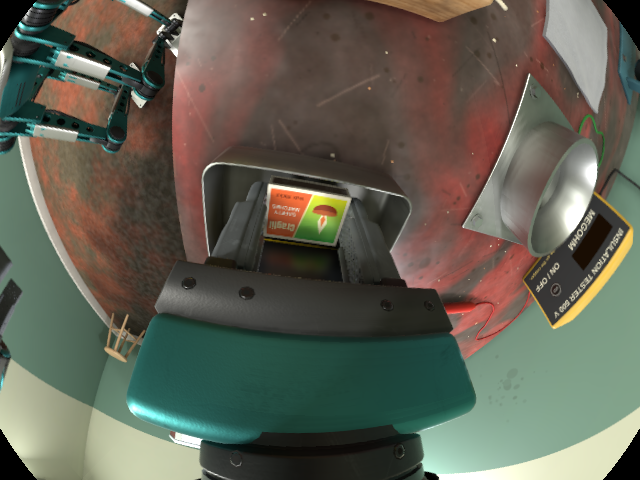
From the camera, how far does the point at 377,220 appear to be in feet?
0.593

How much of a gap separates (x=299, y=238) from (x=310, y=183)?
3.8cm

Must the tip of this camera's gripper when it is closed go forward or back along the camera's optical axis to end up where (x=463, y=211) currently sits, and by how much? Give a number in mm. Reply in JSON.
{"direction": "forward", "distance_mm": 33}

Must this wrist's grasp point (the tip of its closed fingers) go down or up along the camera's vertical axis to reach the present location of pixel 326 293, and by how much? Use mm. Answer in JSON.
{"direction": "down", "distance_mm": 39}

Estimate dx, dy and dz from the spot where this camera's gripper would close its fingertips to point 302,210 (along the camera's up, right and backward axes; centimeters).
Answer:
(-0.4, -0.1, 1.3)

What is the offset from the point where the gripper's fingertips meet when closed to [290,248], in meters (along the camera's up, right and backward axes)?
(-0.029, -0.011, -0.006)

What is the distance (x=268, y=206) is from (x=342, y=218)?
0.048 metres

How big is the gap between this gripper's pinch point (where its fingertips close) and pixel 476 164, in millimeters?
152

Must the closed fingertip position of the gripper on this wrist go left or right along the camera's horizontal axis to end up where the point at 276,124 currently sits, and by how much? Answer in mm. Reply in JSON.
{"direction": "left", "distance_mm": 19}

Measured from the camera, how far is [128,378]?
5.067 ft

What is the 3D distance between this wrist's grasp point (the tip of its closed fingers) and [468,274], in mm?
236

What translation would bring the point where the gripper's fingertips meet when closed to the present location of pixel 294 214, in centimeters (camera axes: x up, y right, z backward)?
(-0.7, -0.6, 1.1)

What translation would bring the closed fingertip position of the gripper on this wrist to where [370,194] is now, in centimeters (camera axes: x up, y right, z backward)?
(1.3, 4.9, -1.7)

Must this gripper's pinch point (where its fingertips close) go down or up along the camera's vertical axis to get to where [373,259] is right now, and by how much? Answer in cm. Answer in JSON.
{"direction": "down", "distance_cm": 3.2}

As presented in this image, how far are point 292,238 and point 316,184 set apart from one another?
0.132 feet

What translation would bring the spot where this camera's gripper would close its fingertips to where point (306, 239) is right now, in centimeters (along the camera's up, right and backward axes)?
(-2.2, 0.1, -0.2)

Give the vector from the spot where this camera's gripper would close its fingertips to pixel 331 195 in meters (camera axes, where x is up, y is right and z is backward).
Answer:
(0.004, 0.017, 0.018)

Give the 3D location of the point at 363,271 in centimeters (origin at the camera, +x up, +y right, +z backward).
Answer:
(-1.4, 1.9, -9.6)

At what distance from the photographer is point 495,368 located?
0.423 m

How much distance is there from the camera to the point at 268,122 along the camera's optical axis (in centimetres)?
13.2
